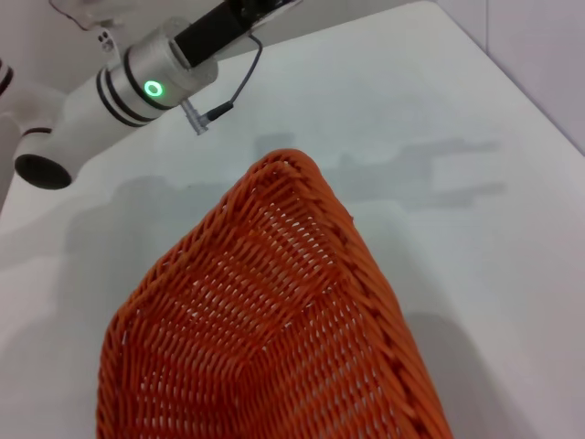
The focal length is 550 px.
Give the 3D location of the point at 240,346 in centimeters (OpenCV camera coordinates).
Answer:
(-4.7, 10.2, 45.2)

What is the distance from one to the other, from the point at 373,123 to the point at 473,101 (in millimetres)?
107

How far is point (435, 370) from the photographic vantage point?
0.40 meters

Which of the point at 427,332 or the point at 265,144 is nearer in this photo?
the point at 427,332

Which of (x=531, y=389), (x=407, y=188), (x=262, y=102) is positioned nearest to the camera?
(x=531, y=389)

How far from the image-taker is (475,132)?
1.834ft

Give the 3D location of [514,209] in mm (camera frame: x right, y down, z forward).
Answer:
(185, -9, 478)

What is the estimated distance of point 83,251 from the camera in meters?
0.59

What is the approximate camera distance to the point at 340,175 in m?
0.56

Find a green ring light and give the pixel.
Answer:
(151, 87)

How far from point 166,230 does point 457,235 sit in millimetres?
293

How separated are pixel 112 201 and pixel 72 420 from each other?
0.26m

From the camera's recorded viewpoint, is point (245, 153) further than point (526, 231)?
Yes

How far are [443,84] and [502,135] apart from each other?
0.378 ft

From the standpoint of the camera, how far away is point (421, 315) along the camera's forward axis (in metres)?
0.43

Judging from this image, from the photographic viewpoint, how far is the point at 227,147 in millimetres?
653

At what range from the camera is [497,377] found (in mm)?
383

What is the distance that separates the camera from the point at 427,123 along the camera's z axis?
58.8 centimetres

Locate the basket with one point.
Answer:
(275, 347)
